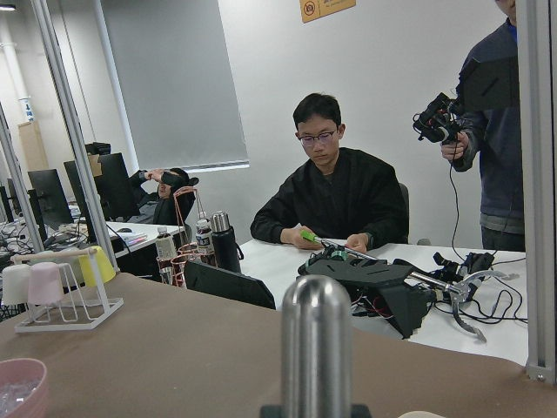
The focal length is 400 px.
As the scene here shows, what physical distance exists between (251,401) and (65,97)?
99.3cm

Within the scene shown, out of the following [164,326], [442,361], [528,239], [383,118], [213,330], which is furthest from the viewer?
[383,118]

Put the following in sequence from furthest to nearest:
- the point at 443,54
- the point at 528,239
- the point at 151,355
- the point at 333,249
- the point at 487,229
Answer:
the point at 443,54, the point at 487,229, the point at 333,249, the point at 151,355, the point at 528,239

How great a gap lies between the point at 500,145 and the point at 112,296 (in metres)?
1.336

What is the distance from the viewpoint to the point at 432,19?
2.182 m

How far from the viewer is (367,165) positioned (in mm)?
1616

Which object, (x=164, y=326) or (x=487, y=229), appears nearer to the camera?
(x=164, y=326)

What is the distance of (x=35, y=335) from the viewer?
37.38 inches

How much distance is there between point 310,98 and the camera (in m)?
1.595

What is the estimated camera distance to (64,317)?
101.7cm

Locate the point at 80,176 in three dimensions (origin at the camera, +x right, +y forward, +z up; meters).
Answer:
(-0.587, 1.186, 0.093)

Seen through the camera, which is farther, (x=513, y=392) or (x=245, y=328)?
(x=245, y=328)

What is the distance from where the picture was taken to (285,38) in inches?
109.94

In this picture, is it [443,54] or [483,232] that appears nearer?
[483,232]

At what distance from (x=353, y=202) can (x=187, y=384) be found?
1094mm

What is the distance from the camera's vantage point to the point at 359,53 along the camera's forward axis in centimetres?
249.1

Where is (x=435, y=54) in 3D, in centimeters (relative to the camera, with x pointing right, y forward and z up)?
(86.1, 221.9, 84.6)

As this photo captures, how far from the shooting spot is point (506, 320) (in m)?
0.873

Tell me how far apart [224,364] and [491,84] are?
0.912m

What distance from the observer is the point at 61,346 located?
0.877 m

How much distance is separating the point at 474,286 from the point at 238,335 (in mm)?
555

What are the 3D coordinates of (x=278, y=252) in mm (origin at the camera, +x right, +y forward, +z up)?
(-2, 1547, -174)

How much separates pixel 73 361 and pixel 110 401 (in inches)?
7.73
